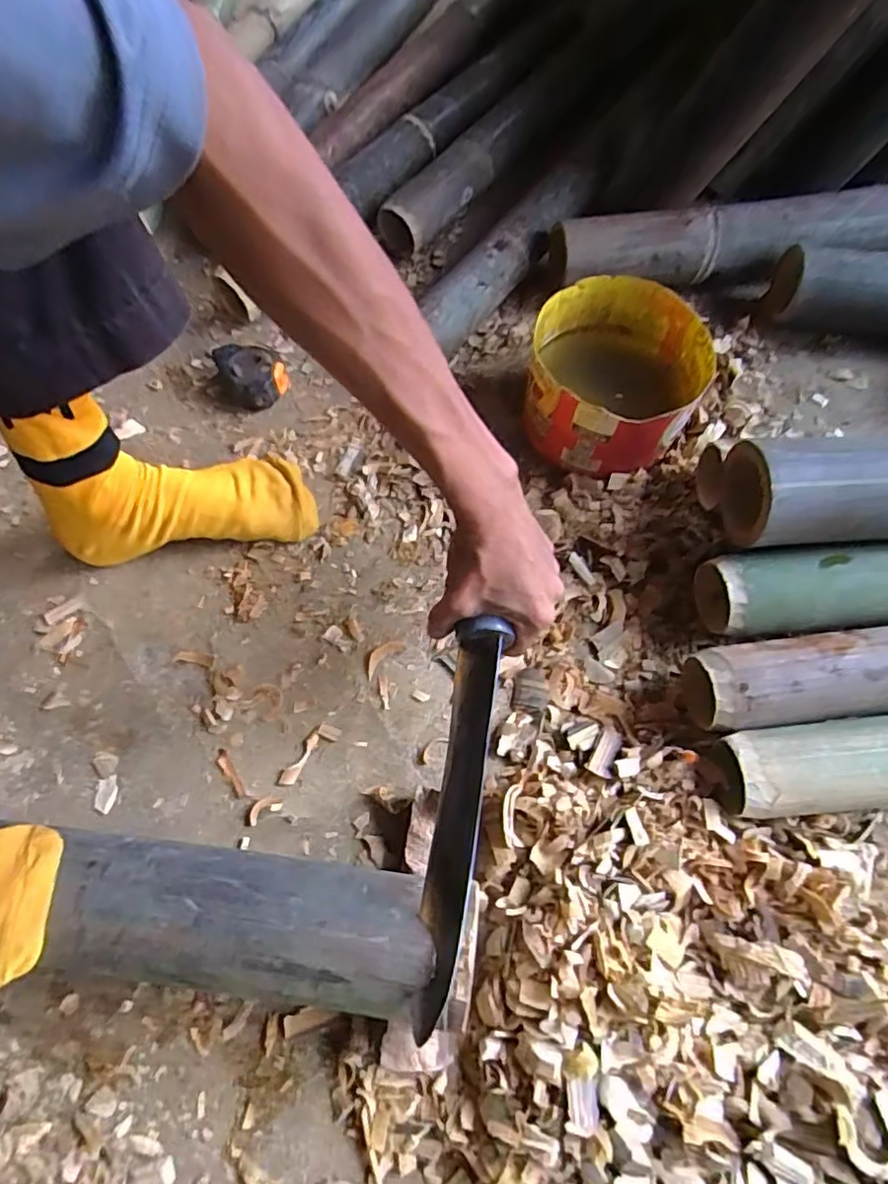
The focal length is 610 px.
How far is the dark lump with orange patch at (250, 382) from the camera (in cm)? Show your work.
Endpoints: (215, 378), (289, 378)
Physical span ≈ 7.5 cm
Span in pixels = 289 - 215 = 74 px
Distance = focal length * physical span / span in pixels = 610 * 7.5 / 74 = 61.8 cm
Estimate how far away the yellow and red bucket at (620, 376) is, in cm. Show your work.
Endpoints: (606, 275), (606, 478)
Physical span ≈ 18.4 cm
Span in pixels = 478 - 275 = 203 px
Distance = focal length * physical span / span in pixels = 610 * 18.4 / 203 = 55.3 cm
